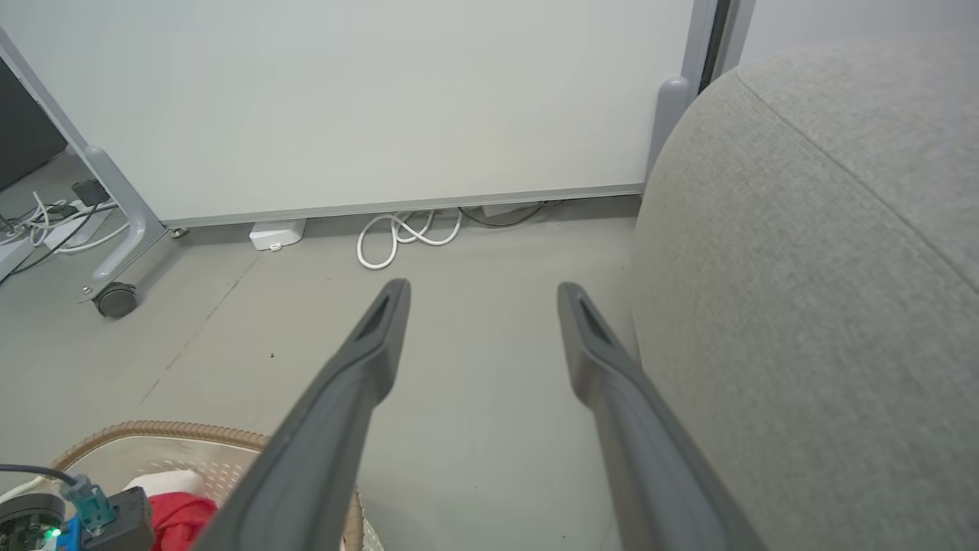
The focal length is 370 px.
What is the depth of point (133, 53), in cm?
52.2
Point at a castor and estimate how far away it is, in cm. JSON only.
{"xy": [115, 299], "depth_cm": 64.7}
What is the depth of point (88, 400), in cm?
53.7
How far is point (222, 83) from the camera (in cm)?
54.7
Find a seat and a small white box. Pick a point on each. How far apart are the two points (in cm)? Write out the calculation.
Seat: at (804, 306), depth ≈ 14.0 cm
Small white box: at (278, 233), depth ≈ 74.6 cm
Gap in the image plane ≈ 54.6 cm
Depth gap = 74.6 − 14.0 = 60.6 cm
Straight-line distance = √(gap in the image plane² + depth gap²) = √(54.6² + 60.6²) = 81.6 cm
